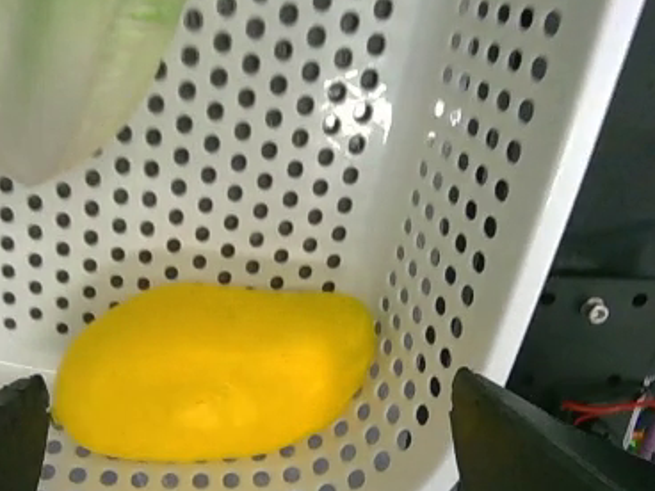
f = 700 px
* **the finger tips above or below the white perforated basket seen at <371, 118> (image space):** below
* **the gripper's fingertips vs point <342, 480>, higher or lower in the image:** higher
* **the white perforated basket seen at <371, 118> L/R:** right
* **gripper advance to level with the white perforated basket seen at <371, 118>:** 0.131 m
